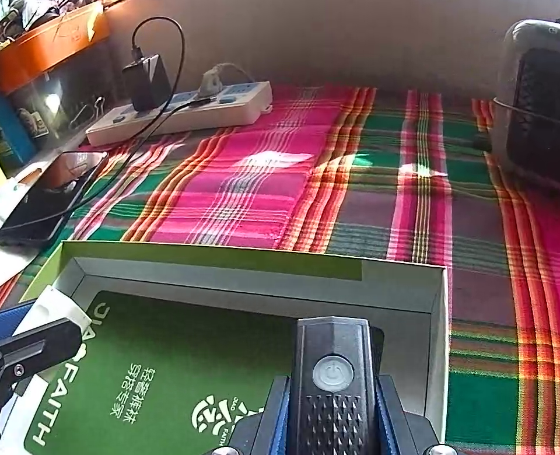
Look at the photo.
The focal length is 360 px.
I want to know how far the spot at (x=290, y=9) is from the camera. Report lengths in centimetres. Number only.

42.1

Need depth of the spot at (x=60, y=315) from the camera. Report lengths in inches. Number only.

5.6

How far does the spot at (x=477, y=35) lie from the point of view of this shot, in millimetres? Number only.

338

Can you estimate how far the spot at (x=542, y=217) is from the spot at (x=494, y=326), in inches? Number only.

4.3

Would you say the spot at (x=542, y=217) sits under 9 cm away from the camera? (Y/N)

N

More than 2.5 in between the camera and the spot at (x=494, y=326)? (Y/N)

Y

